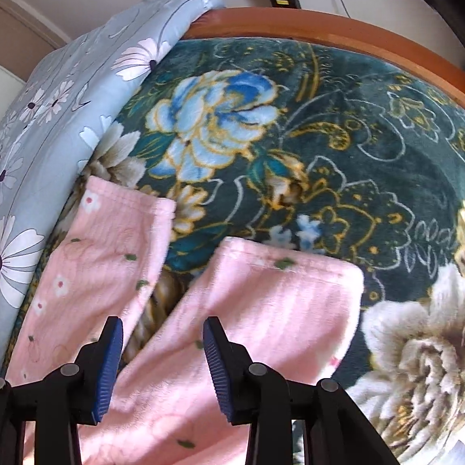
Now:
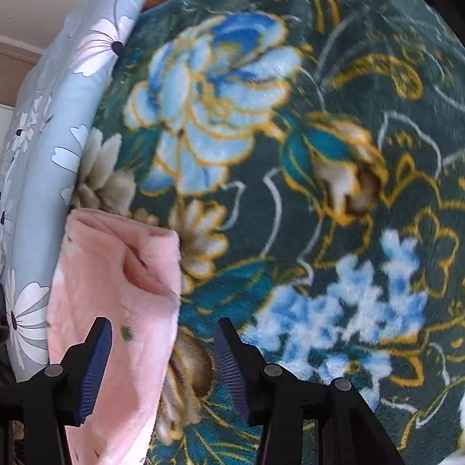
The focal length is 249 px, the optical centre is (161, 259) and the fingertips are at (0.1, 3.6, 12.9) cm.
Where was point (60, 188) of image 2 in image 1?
[78, 159]
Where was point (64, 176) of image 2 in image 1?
[84, 150]
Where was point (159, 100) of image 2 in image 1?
[177, 117]
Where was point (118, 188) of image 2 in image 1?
[130, 169]
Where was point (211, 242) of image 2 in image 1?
[194, 211]
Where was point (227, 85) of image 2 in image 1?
[227, 121]
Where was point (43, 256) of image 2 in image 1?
[49, 209]
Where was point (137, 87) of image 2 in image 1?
[162, 102]
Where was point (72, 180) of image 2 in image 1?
[88, 156]
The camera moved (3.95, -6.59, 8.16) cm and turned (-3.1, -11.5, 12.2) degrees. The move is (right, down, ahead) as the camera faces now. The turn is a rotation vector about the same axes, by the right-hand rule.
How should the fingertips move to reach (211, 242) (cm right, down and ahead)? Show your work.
Match in image 1: (194, 211)
Lens distortion: small
Corrected for the turn = (194, 211) rotated by (3.1, 11.5, -12.2) degrees = (234, 183)
Disparity in y = 183 - 242 = -59 px
Pixels from centre = 183 - 259 = -76 px
Depth = (focal length * move down - pixels from centre * move ahead) / disparity = (249 * (-6.59) - (-76) * 8.16) / (-59) = (-1640.91 - (-620.16)) / (-59) = -1020.75 / (-59) = 17.3 cm
Right of the camera = (x - centre x) * depth / focal length = (211 - 161) * 17.3 / 249 = 3.5 cm
Down from the camera = (y - centre y) * depth / focal length = (242 - 259) * 17.3 / 249 = -1.2 cm
From the fingertips = (right, down, depth) - fingertips = (3.5, -1.2, 17.3) - (0.1, 3.6, 12.9) = (3.4, -4.8, 4.4) cm
Would closing now pinch that exact spot? no
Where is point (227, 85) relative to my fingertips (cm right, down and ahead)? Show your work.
Match in image 1: (227, 121)
Lens distortion: too large to triangulate
Estimated depth ~ 15.3 cm
Right of the camera ~ 5.1 cm
Down from the camera ~ -13.5 cm
From the fingertips = (right, down, depth) - fingertips = (5.1, -13.5, 15.3) - (0.1, 3.6, 12.9) = (5.0, -17.1, 2.4) cm
Would closing now pinch that exact spot? no
